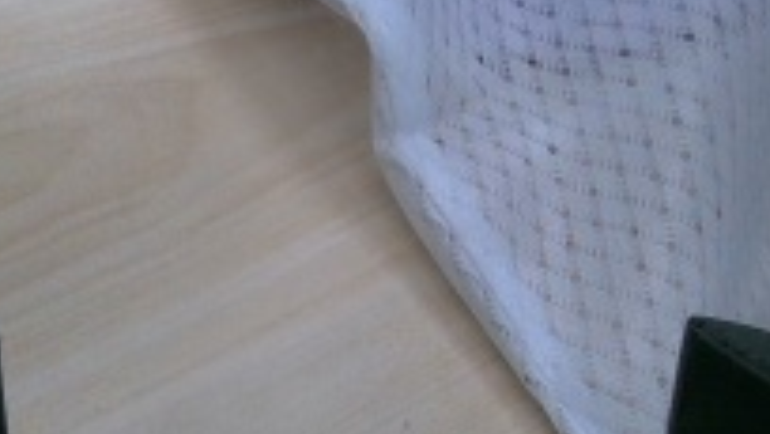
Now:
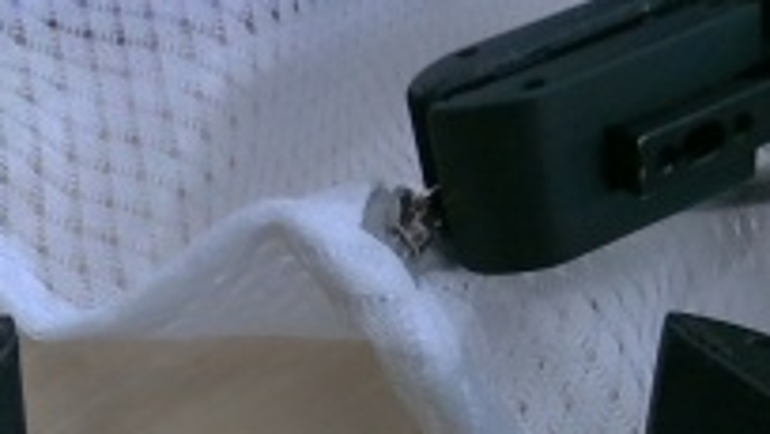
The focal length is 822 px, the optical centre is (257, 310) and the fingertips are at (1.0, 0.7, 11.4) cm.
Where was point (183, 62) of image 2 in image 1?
[658, 90]
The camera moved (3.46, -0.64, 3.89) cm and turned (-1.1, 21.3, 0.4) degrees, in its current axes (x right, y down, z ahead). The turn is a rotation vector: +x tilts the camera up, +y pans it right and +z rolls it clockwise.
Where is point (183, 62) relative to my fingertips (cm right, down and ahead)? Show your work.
In image 1: (658, 90)
Lens distortion: small
With the camera's turn undone = (658, 90) rotated by (1.1, -21.3, -0.4) degrees = (324, 94)
Shift in x = 324 - 183 = 141 px
Pixels from centre = 324 - 257 = 67 px
Depth = (focal length * move right - pixels from centre * move ahead) / shift = (822 * 3.46 - 67 * 3.89) / 141 = (2844.12 - 260.63) / 141 = 2583.49 / 141 = 18.3 cm
Right of the camera = (x - centre x) * depth / focal length = (183 - 257) * 18.3 / 822 = -1.6 cm
Down from the camera = (y - centre y) * depth / focal length = (62 - 310) * 18.3 / 822 = -5.5 cm
From the fingertips = (right, down, depth) - fingertips = (-1.6, -5.5, 18.3) - (1.0, 0.7, 11.4) = (-2.6, -6.2, 6.9) cm
Between the fingers? no
